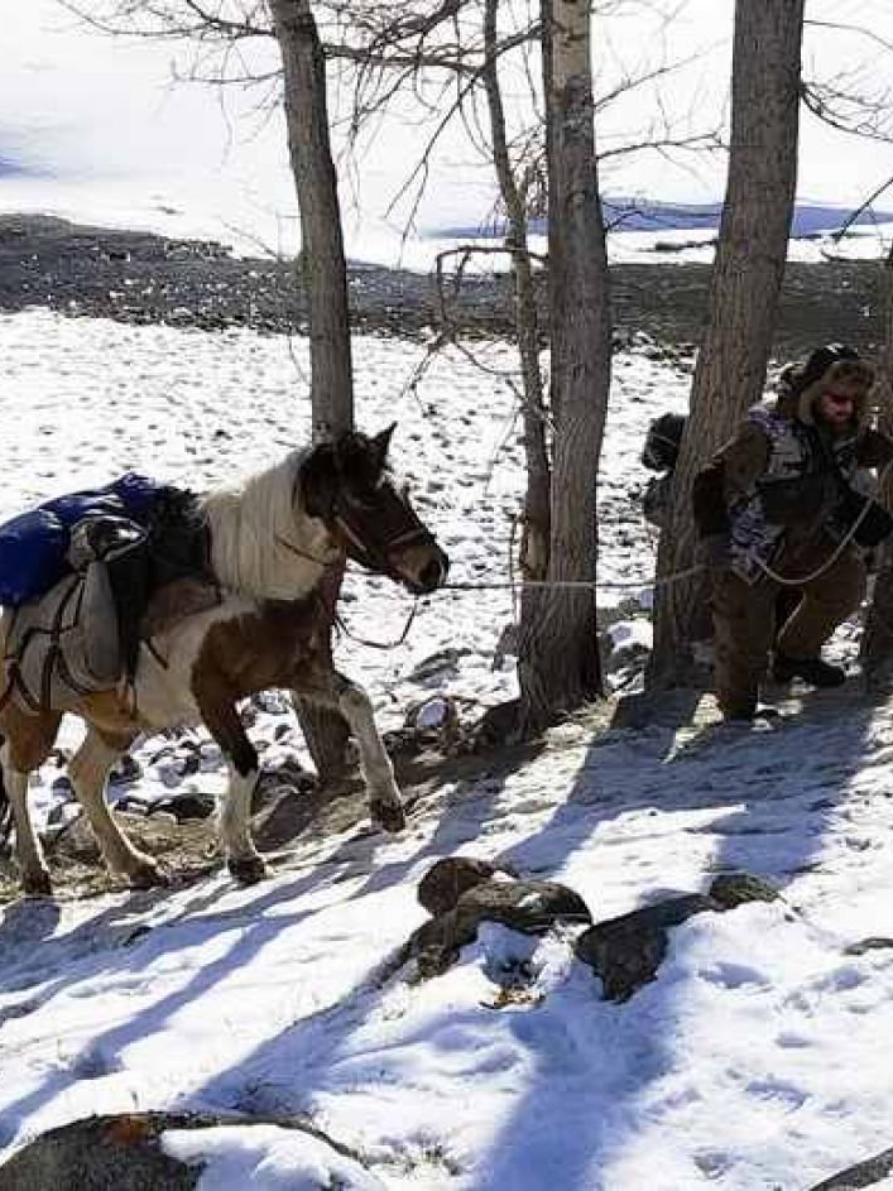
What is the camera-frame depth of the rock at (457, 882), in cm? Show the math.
Edge pixels: (422, 907), (491, 861)
Actual size across the view ≈ 26.7 cm
Size in the image = sqrt((491 - 422)^2 + (907 - 861)^2) = 83 px
Focal length ≈ 1770 px
Distance from the camera = focal length * actual size / size in the image = 1770 * 26.7 / 83 = 569.4 cm
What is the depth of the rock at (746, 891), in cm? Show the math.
Edge pixels: (707, 896), (772, 884)
Actual size across the view ≈ 18.7 cm
Size in the image = sqrt((772 - 707)^2 + (896 - 884)^2) = 66 px
Distance from the camera = focal length * actual size / size in the image = 1770 * 18.7 / 66 = 501.5 cm
